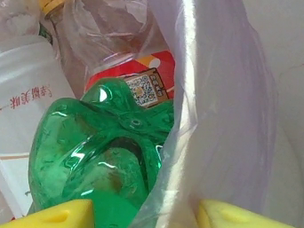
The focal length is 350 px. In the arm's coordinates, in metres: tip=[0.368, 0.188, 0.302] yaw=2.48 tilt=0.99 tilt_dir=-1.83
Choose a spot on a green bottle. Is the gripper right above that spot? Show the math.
Green bottle: pixel (102, 154)
Going straight down, the gripper lands at: (145, 216)
Offset right in the picture: about -0.022 m
Offset up in the picture: about 0.021 m
Picture right, in the arm's axes = (cos(yaw), sin(yaw)) = (cos(2.48), sin(2.48)) = (-0.789, 0.614)
Picture up, in the arm's axes = (-sin(yaw), cos(yaw)) = (-0.614, -0.789)
Move = offset right * picture right + offset up * picture up = -0.022 * (-0.789, 0.614) + 0.021 * (-0.614, -0.789) = (0.004, -0.030) m
Goal = tip + move = (0.368, 0.188) + (0.004, -0.030) = (0.372, 0.158) m
Distance to move = sqrt(0.004^2 + (-0.030)^2) = 0.030 m
Lined up (within 0.02 m)? 0.030 >= 0.02, so no
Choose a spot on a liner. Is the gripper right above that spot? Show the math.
Liner: pixel (213, 56)
Going straight down, the gripper lands at: (145, 216)
Offset right in the picture: about 0.023 m
Offset up in the picture: about 0.040 m
Picture right, in the arm's axes = (cos(yaw), sin(yaw)) = (cos(2.48), sin(2.48)) = (-0.789, 0.614)
Picture up, in the arm's axes = (-sin(yaw), cos(yaw)) = (-0.614, -0.789)
Move = offset right * picture right + offset up * picture up = 0.023 * (-0.789, 0.614) + 0.040 * (-0.614, -0.789) = (-0.043, -0.017) m
Goal = tip + move = (0.368, 0.188) + (-0.043, -0.017) = (0.325, 0.171) m
Distance to move = sqrt((-0.043)^2 + (-0.017)^2) = 0.046 m
Lined up (within 0.02 m)? 0.046 >= 0.02, so no
